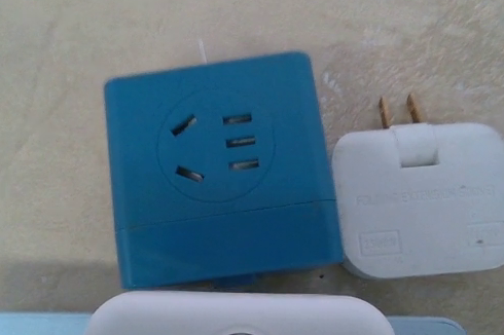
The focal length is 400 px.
From this camera angle, which side of the white adapter located at (429, 207) should you search to find the blue cube socket located at (221, 179): left or right?
A. left
B. right
A
From the camera's view, does putting your hand on the left side of the white adapter located at (429, 207) and pushing move the white adapter located at (429, 207) toward the blue cube socket located at (221, 179)?
A. no
B. yes
A
